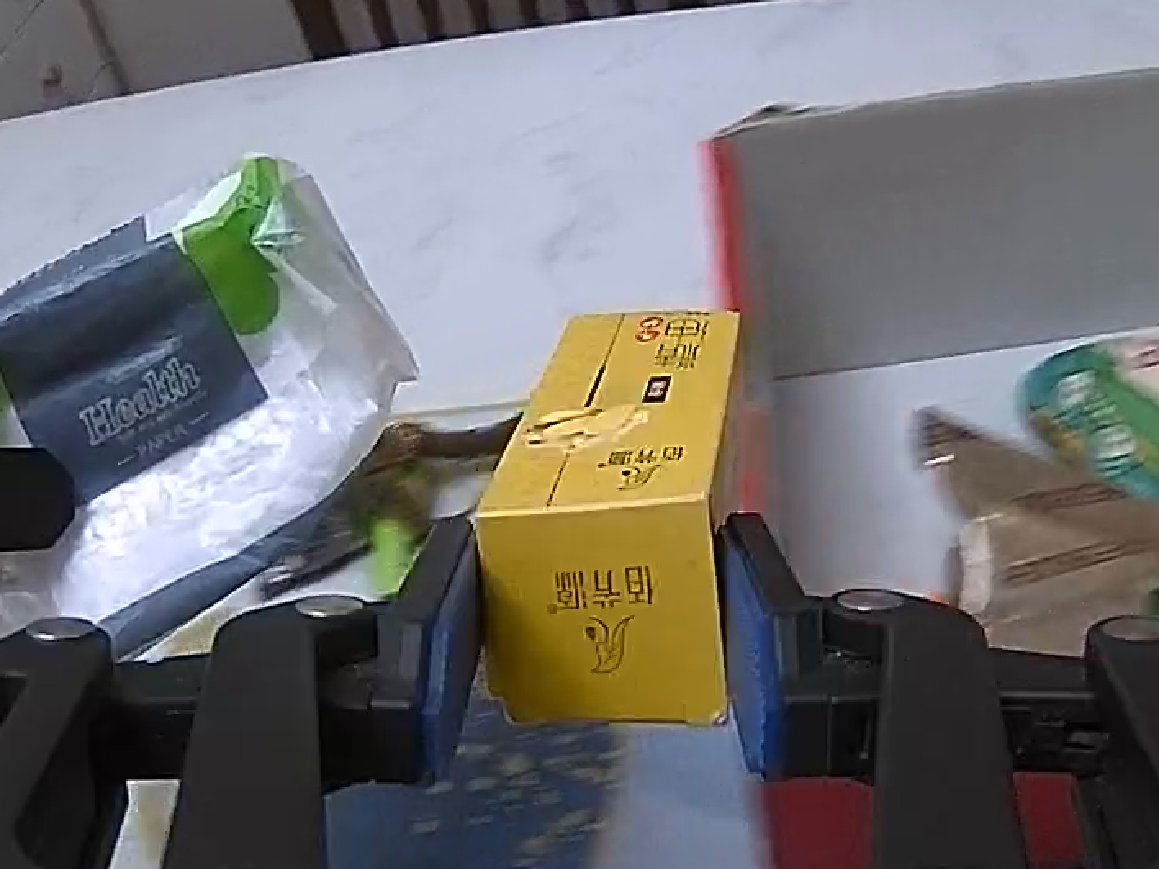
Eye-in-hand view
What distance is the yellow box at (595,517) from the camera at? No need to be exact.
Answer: 13cm
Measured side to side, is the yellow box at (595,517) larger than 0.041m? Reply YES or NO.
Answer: NO
